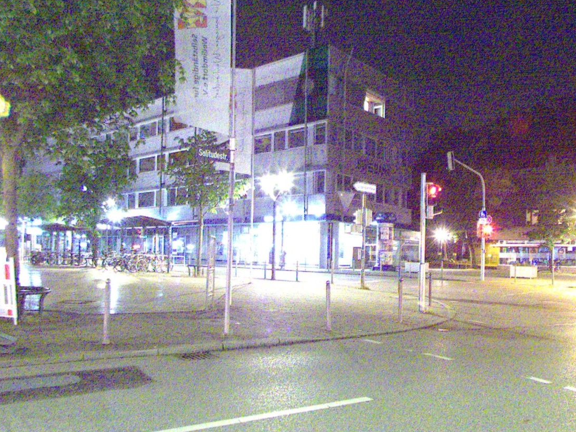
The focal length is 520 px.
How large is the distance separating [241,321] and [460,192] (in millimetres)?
43791

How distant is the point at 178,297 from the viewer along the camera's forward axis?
13005 millimetres

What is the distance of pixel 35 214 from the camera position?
3671 cm

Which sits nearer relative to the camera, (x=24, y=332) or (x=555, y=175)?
(x=24, y=332)

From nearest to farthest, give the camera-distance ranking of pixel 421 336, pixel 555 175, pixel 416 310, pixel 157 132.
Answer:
pixel 421 336 → pixel 416 310 → pixel 555 175 → pixel 157 132

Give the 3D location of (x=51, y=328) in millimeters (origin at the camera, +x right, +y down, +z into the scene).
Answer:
(-3773, 1718, 8042)

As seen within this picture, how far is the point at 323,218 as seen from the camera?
1584 inches

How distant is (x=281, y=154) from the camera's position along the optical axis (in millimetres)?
41160

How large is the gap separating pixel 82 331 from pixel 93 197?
23.7m

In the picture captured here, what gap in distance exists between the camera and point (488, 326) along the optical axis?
1044 cm

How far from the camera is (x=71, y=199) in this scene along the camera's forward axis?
2901cm

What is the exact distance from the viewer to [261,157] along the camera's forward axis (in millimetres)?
42450

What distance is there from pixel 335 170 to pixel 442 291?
71.8 feet

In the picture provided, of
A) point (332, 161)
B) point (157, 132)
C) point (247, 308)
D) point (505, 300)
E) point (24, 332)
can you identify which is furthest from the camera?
point (157, 132)

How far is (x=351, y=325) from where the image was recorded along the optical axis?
9895 mm

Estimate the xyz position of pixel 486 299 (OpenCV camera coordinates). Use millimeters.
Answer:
(6192, 2520, 16146)

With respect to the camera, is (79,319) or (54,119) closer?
(79,319)

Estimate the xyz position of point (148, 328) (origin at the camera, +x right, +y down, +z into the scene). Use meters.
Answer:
(-2.29, 1.78, 8.30)

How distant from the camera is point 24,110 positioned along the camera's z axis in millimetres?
8655

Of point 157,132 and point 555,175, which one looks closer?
point 555,175

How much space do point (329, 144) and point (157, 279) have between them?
77.3ft

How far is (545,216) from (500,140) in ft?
97.5

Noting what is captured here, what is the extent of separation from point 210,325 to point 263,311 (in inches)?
91.4
